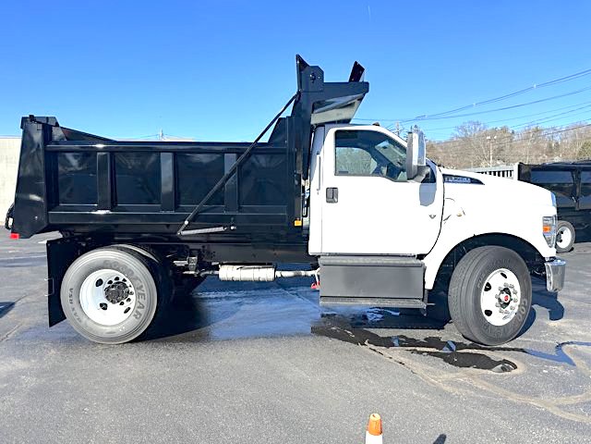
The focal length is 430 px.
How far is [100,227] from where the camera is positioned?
5152mm

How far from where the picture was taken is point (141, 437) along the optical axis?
10.2 feet

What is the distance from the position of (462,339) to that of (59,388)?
4386mm

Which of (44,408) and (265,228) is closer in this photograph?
(44,408)

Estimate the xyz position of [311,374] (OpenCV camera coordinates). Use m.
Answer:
(0.16, 1.49, 4.22)

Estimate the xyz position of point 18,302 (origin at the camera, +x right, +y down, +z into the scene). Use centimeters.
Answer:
(-449, 131, 697)

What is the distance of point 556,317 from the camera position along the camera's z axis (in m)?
6.15

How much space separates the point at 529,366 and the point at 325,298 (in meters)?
2.21

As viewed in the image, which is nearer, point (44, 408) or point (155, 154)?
point (44, 408)

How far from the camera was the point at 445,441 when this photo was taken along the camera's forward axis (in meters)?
3.05

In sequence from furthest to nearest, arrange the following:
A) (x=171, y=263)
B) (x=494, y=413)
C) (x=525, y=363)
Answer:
(x=171, y=263)
(x=525, y=363)
(x=494, y=413)

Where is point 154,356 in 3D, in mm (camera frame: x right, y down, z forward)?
(-1525, 1455, 4668)

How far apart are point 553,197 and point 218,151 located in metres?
4.13

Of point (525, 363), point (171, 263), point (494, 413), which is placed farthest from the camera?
point (171, 263)

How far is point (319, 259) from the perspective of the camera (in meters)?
5.07

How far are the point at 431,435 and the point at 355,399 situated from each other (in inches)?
28.6

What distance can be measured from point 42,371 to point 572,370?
5283 millimetres

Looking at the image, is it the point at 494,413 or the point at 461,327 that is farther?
the point at 461,327

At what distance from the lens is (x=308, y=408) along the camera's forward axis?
139 inches

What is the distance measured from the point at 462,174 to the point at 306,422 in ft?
11.5

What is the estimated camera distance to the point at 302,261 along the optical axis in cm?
560

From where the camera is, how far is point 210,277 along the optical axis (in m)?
9.28

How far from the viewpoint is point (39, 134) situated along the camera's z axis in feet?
15.8
